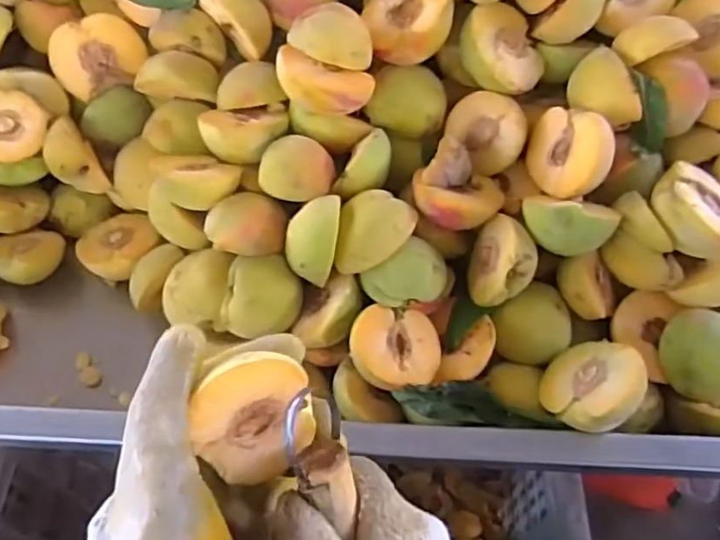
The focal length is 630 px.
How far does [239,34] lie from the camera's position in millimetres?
451

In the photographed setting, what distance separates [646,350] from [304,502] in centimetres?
26.5

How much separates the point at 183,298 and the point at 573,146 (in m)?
0.28

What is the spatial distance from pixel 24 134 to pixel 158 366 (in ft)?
1.02

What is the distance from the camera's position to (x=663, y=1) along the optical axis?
0.45m

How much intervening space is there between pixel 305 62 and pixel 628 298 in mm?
268

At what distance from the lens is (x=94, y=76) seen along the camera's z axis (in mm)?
481

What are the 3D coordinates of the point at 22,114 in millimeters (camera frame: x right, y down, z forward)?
(-255, -117, 475)

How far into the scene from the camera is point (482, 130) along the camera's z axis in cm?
43.8

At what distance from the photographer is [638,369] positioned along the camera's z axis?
0.37 m

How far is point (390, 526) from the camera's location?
0.27 meters

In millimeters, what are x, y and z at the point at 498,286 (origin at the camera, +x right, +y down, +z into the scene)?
(89, 11, 401)

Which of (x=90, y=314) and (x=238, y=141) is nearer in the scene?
(x=238, y=141)

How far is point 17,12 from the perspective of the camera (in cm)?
49.1

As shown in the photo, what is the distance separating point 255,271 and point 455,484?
1.512ft

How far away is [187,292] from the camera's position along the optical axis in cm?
42.5

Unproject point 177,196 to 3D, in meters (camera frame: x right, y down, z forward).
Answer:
(-0.126, -0.050, 0.433)

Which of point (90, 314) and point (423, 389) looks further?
point (90, 314)

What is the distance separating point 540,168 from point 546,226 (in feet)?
0.19

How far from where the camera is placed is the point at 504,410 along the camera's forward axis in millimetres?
396

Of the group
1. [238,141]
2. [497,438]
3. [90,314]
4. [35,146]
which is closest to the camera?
[497,438]

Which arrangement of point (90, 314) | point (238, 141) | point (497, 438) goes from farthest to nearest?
point (90, 314)
point (238, 141)
point (497, 438)

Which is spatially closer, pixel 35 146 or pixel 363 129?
pixel 363 129
